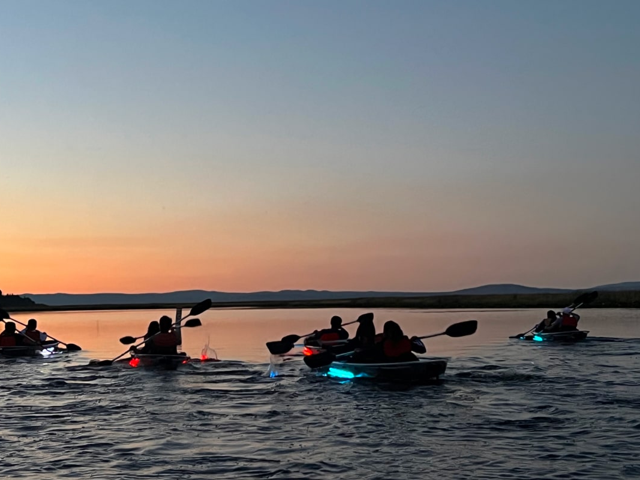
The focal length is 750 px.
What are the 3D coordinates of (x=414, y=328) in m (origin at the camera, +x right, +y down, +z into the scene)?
(6.49, 6.08, 51.90)

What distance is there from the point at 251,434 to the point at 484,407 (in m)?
5.54

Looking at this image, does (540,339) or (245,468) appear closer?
(245,468)

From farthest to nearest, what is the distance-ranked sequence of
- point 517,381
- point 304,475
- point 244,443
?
1. point 517,381
2. point 244,443
3. point 304,475

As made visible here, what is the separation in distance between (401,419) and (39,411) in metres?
8.01

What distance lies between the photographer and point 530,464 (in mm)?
11191

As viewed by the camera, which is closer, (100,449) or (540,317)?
(100,449)

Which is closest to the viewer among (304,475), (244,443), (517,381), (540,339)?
(304,475)

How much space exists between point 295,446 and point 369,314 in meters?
14.3

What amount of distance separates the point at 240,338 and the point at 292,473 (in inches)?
1354

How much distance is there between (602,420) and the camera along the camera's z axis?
1459 centimetres

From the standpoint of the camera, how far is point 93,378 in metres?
23.3

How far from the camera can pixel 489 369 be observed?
78.5 feet

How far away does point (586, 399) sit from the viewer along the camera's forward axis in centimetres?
1720

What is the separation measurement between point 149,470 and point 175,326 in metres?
18.5

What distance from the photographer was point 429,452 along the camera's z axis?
1222cm

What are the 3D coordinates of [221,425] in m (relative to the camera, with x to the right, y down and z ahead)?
(-1.95, 3.65, 14.73)

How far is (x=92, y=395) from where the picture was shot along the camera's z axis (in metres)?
19.4

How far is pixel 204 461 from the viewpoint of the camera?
460 inches

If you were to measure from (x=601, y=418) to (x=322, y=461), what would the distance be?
6281 mm

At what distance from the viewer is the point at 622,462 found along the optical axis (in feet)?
37.1

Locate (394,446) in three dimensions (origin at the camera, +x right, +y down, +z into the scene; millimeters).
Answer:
(1247, 3477, 12710)
